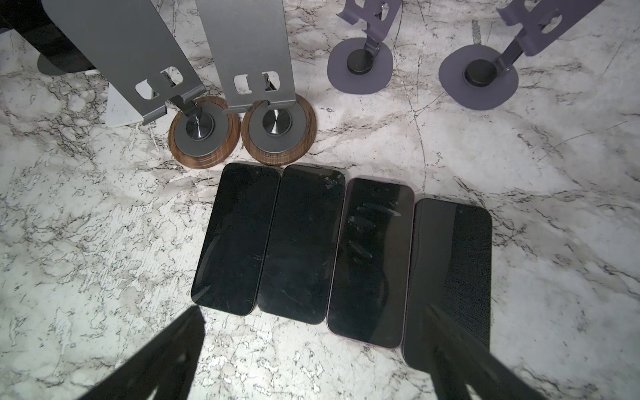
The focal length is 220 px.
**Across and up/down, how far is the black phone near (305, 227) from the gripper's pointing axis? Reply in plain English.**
You'd move 0.3 cm left and 4.9 cm down.

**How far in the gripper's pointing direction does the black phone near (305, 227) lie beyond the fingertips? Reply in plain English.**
13.3 cm in the pointing direction.

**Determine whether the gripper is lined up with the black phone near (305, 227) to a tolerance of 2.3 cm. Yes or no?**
No.

